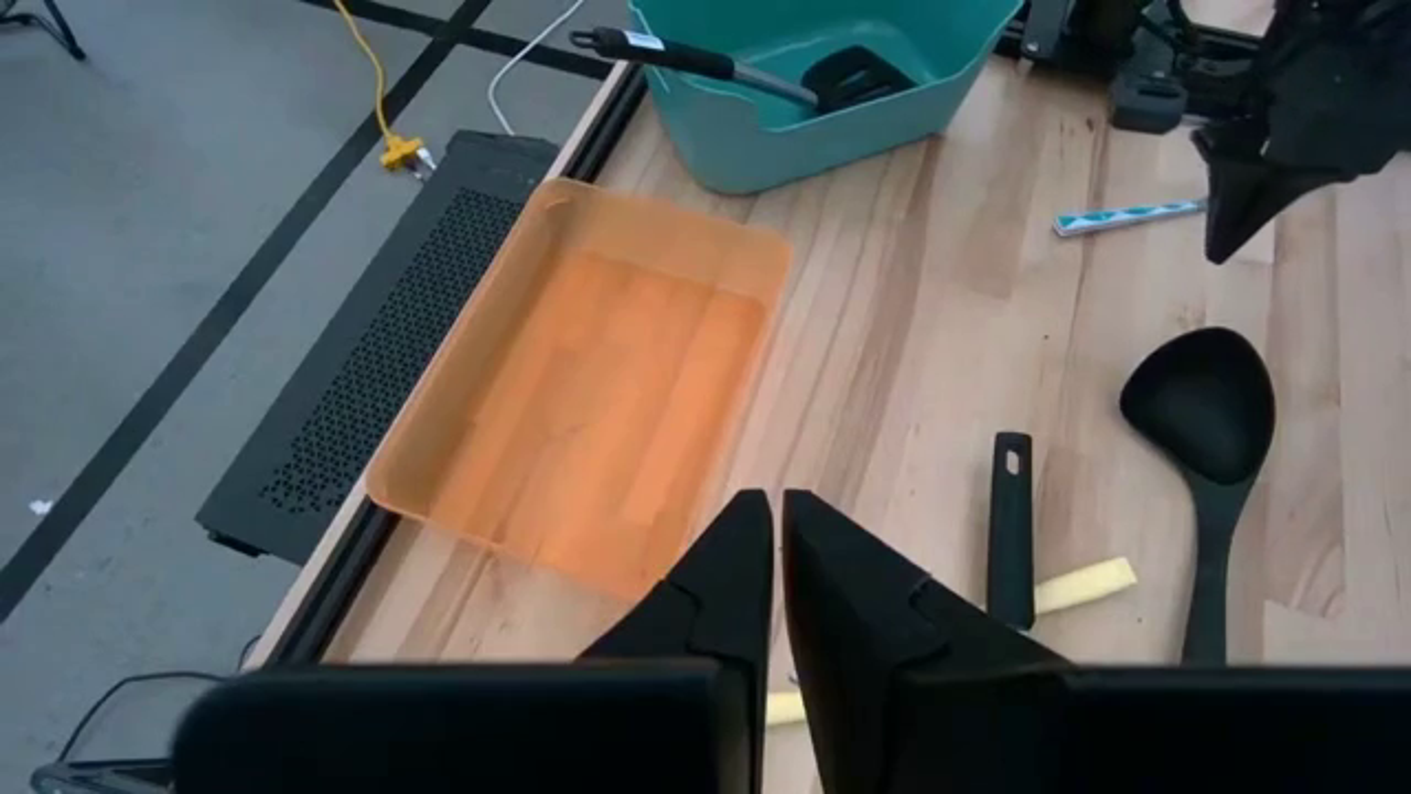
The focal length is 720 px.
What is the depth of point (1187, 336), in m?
0.44
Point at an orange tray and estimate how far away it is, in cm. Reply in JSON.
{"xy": [561, 437], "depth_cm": 48.6}
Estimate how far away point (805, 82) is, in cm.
62.5
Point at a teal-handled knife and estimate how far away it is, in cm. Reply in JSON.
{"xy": [1105, 219], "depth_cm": 55.5}
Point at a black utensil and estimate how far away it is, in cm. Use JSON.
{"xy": [1198, 393], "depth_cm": 45.2}
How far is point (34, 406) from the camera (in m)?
1.45
